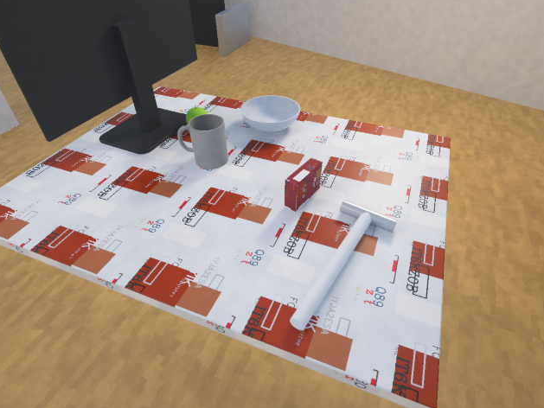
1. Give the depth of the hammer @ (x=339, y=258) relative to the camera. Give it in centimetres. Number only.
59.6
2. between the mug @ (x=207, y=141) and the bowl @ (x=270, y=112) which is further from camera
bowl
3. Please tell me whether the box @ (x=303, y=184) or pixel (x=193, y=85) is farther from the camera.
pixel (x=193, y=85)
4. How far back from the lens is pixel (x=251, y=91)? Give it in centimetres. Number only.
266.4
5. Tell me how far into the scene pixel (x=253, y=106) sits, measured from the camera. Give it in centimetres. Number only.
101.8
